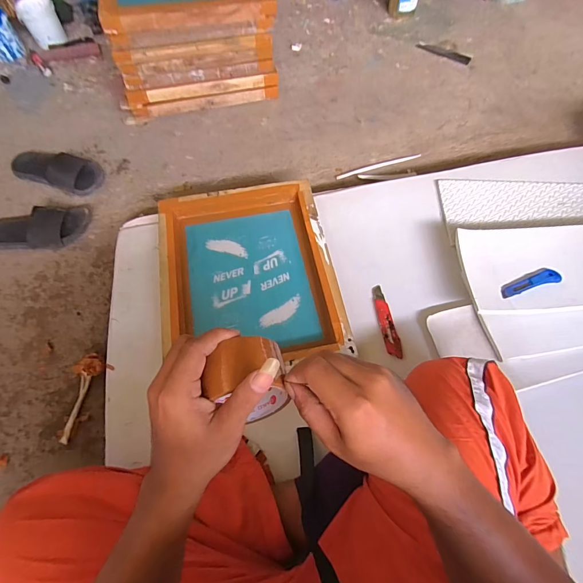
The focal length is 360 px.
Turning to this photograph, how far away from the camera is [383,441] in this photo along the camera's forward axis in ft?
0.875

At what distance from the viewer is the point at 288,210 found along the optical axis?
87.9 centimetres

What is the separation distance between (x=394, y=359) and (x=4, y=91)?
1434 mm

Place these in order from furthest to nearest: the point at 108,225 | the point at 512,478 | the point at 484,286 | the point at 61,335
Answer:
the point at 108,225
the point at 61,335
the point at 484,286
the point at 512,478

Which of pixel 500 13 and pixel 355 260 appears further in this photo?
pixel 500 13

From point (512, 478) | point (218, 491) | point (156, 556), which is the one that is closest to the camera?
point (156, 556)

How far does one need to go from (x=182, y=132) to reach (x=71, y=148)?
326mm

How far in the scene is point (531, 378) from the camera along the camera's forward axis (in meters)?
0.670

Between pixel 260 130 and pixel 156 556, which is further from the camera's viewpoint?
pixel 260 130

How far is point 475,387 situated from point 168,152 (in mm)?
1001

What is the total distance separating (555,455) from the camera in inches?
25.62

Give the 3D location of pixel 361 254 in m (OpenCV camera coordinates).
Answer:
(0.163, -0.086, 0.826)

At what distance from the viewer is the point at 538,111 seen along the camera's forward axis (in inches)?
43.10

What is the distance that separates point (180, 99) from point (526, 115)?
106.1 centimetres

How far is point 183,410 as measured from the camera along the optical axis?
28.3 cm

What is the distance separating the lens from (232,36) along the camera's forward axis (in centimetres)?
96.6

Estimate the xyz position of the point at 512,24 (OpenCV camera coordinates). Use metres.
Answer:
(0.790, -0.952, 1.269)

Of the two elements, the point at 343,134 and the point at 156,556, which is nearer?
the point at 156,556

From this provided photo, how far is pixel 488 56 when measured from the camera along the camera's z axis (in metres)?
1.206

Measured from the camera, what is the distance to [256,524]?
52.8 centimetres

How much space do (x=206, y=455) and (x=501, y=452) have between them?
416 millimetres

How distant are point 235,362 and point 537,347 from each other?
0.633 metres

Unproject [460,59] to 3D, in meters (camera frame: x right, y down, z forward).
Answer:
(0.578, -0.793, 1.214)
